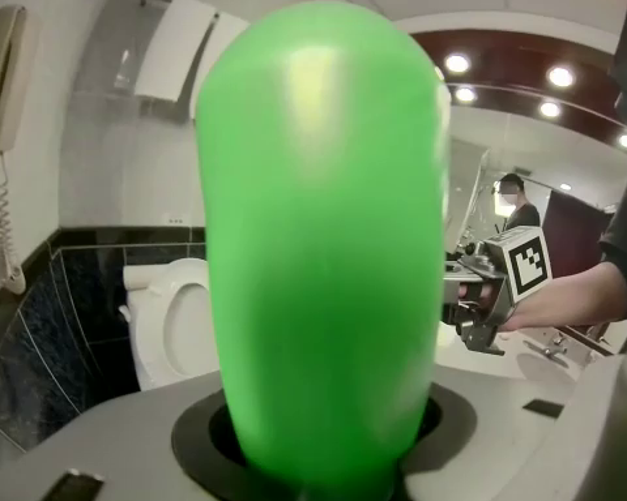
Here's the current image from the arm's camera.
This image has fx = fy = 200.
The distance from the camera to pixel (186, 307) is 54.8 cm.
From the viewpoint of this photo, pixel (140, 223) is 54.2 cm away.
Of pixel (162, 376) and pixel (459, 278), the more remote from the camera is pixel (162, 376).
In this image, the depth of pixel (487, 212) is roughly 210.3 cm.
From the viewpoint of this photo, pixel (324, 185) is 4.2 cm away.
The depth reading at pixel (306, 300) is 4.4 cm.
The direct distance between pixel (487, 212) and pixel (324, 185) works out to 318.4 cm.
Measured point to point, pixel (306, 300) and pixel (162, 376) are 72.4 cm apart.
